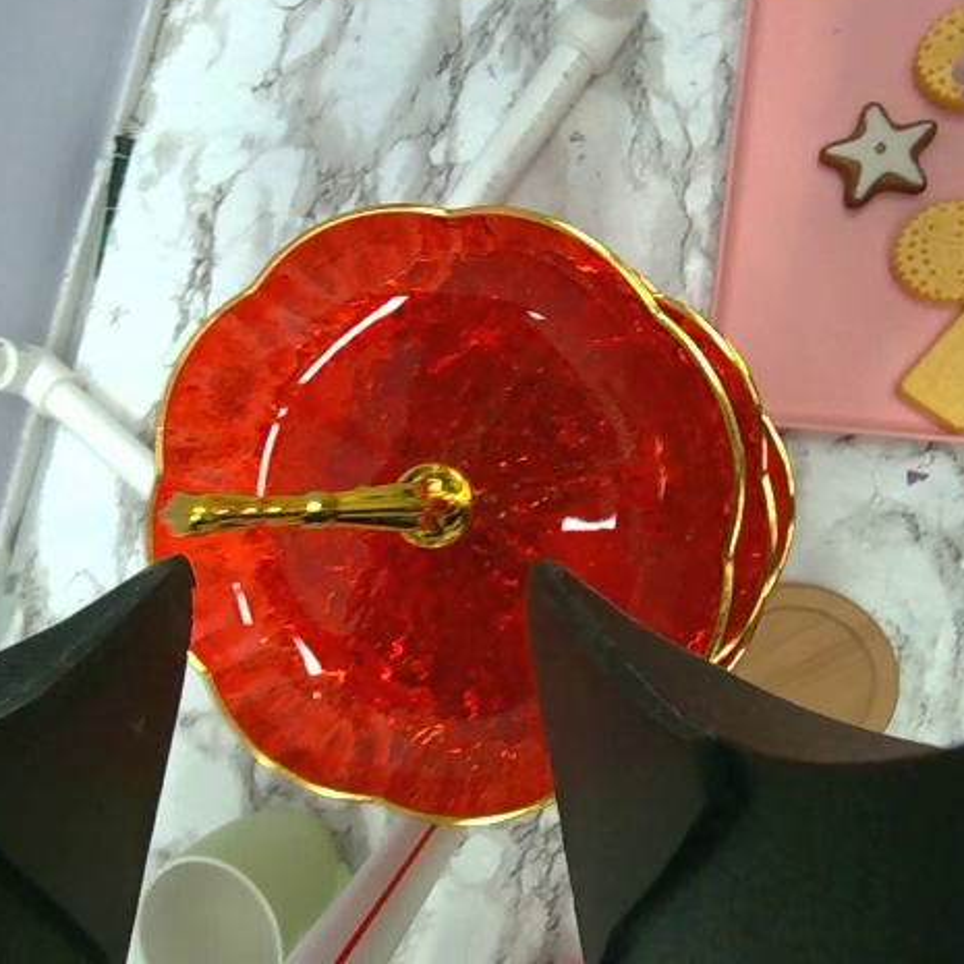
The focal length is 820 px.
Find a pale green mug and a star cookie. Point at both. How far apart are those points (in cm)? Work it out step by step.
Pale green mug: pixel (270, 871), depth ≈ 40.5 cm
Star cookie: pixel (877, 160), depth ≈ 38.6 cm
Offset in the image plane ≈ 45.7 cm
Depth offset = 40.5 − 38.6 = 1.9 cm
Total distance = √(offset in the image plane² + depth offset²) = √(45.7² + 1.9²) = 45.7 cm
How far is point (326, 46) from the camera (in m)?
0.494
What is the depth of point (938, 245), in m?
0.376
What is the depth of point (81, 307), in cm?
55.1
